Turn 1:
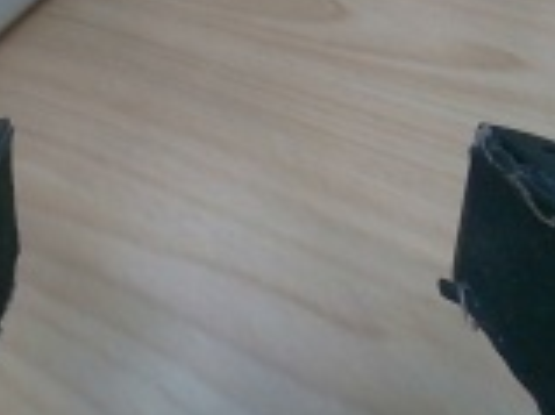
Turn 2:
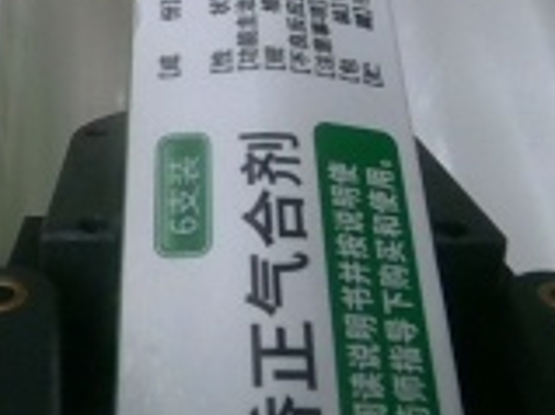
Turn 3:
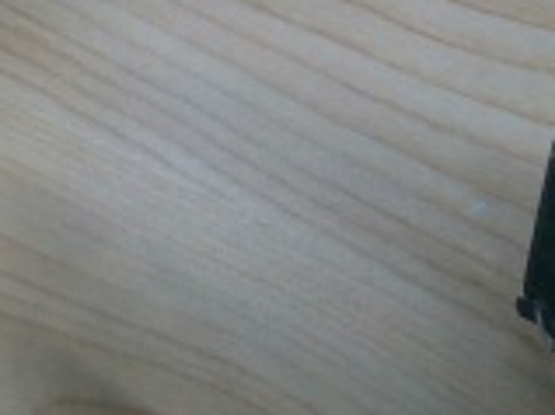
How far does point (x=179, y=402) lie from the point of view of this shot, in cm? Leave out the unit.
11.2

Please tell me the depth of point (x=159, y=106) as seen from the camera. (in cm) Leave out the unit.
13.8

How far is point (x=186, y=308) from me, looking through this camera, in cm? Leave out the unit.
11.9

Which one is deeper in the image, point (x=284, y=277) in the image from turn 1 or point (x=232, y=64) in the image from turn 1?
point (x=232, y=64) in the image from turn 1

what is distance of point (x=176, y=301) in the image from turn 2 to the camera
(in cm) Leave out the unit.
7.0

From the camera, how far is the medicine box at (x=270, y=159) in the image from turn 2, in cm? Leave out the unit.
7.5

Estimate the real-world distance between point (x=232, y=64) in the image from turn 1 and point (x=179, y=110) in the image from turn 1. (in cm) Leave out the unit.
2.3

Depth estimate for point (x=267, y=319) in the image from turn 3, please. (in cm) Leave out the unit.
11.7

